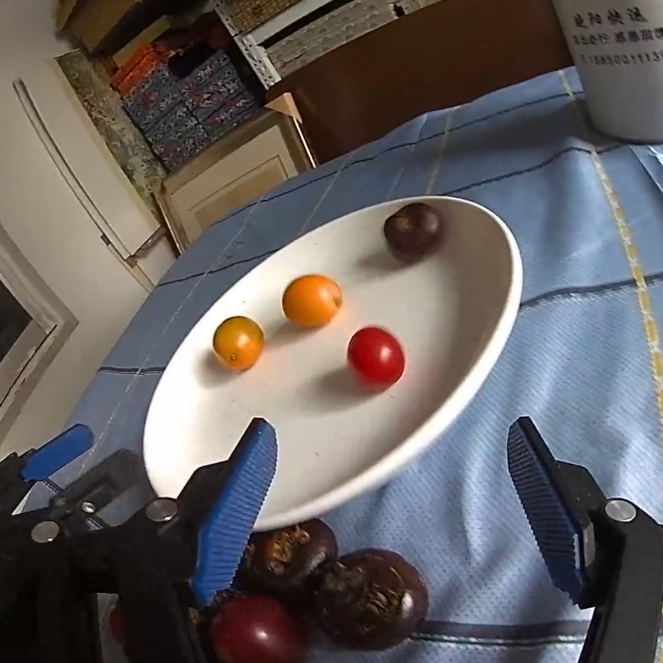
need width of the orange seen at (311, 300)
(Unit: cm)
4.0 centimetres

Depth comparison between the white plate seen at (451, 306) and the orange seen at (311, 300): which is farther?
the orange

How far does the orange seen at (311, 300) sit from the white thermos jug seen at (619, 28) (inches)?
11.7 inches

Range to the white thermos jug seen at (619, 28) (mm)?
230 millimetres

